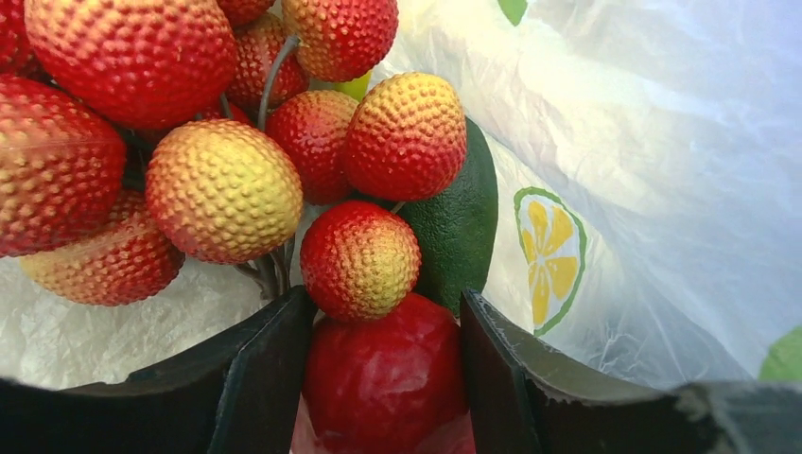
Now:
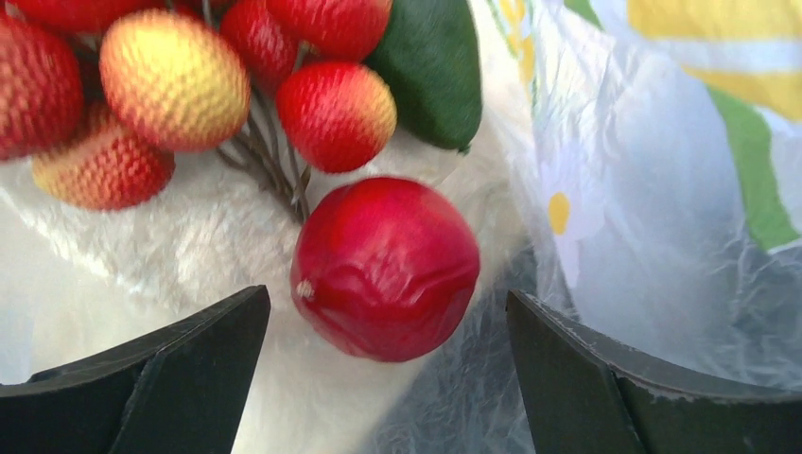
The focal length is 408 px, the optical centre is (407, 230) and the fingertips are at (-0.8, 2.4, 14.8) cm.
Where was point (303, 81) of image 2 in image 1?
[339, 217]
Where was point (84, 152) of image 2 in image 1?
[92, 249]
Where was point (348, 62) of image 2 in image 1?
[386, 209]
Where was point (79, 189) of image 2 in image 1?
[71, 284]
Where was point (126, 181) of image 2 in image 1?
[129, 283]
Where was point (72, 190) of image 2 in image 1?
[62, 283]
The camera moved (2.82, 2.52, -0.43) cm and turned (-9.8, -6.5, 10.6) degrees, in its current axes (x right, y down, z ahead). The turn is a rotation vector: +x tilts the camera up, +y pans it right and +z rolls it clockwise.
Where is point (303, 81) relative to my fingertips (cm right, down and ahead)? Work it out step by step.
Match in image 1: (339, 217)
Lens distortion: small
With the camera's turn undone = (339, 217) rotated by (9.8, 6.5, -10.6) degrees = (377, 156)
Disparity in y = 156 - 81 = 75 px
Pixels from centre = 156 - 230 = -74 px
Depth = (focal length · move down - pixels from centre · move ahead) / disparity = (408 · 2.52 - (-74) · (-0.43)) / 75 = (1028.16 - 31.82) / 75 = 996.34 / 75 = 13.3 cm
Right of the camera = (x - centre x) · depth / focal length = (303 - 407) · 13.3 / 408 = -3.4 cm
Down from the camera = (y - centre y) · depth / focal length = (81 - 230) · 13.3 / 408 = -4.9 cm
From the fingertips = (right, down, depth) - fingertips = (-3.4, -4.9, 13.3) - (-0.8, 2.4, 14.8) = (-2.6, -7.3, -1.5) cm
Would closing now pinch that exact spot? no
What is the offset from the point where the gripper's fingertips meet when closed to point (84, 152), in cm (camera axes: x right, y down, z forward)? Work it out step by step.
Match in image 1: (92, 249)
Lens distortion: small
With the camera's turn undone = (92, 249) rotated by (9.8, 6.5, -10.6) degrees = (163, 230)
Disparity in x = 163 - 84 = 79 px
Pixels from centre = 163 - 407 = -244 px
Depth = (focal length · move right - pixels from centre · move ahead) / disparity = (408 · 2.82 - (-244) · (-0.43)) / 79 = (1150.56 - 104.92) / 79 = 1045.64 / 79 = 13.2 cm
Right of the camera ≈ -10.6 cm
Down from the camera ≈ -2.6 cm
From the fingertips = (right, down, depth) - fingertips = (-10.6, -2.6, 13.2) - (-0.8, 2.4, 14.8) = (-9.8, -5.0, -1.6) cm
Would closing now pinch that exact spot? no
